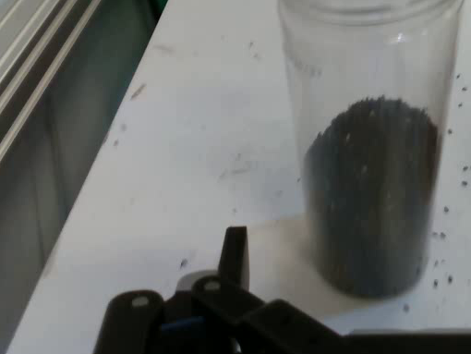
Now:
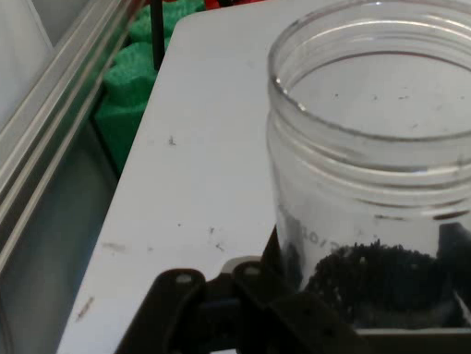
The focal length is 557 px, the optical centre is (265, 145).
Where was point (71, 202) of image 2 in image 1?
[114, 35]
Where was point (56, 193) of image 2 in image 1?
[102, 23]
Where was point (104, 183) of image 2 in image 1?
[144, 25]
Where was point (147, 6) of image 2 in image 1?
out of view
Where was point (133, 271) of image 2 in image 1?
[180, 69]
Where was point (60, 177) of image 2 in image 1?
[106, 8]
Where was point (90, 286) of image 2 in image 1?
[142, 76]
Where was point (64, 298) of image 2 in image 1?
[103, 119]
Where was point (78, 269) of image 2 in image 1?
[116, 97]
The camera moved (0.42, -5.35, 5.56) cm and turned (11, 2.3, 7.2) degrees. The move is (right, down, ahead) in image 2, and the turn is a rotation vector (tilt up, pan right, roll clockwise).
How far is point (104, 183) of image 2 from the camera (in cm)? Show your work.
Match in image 1: (144, 25)
Lens distortion: small
With the camera's turn undone = (144, 25) rotated by (-11, -2.3, -7.2) degrees = (116, 150)
Shift in y = 150 - 183 = -33 px
Pixels from centre = 150 - 145 = 5 px
Depth = (focal length × move down - pixels from centre × move ahead) / shift = (557 × (-5.35) - 5 × 5.56) / (-33) = (-2979.95 - 27.8) / (-33) = -3007.75 / (-33) = 91.1 cm
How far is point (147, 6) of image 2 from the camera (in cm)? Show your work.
Match in image 1: out of view, so can't triangulate
Depth by eye ≈ 95.1 cm
